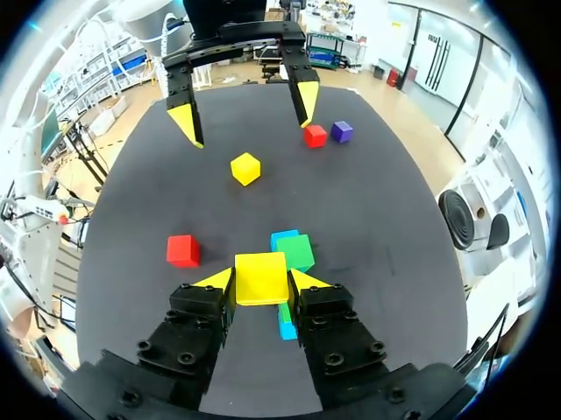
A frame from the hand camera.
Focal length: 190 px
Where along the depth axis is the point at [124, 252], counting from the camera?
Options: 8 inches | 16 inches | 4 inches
8 inches
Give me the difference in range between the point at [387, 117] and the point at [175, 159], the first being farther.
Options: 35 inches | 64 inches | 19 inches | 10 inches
64 inches
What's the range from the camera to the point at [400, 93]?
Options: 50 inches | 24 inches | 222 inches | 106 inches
106 inches
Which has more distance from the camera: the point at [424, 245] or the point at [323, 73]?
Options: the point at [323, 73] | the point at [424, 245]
the point at [323, 73]
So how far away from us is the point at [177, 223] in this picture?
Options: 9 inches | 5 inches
9 inches
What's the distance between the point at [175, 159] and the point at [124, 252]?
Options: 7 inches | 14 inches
7 inches
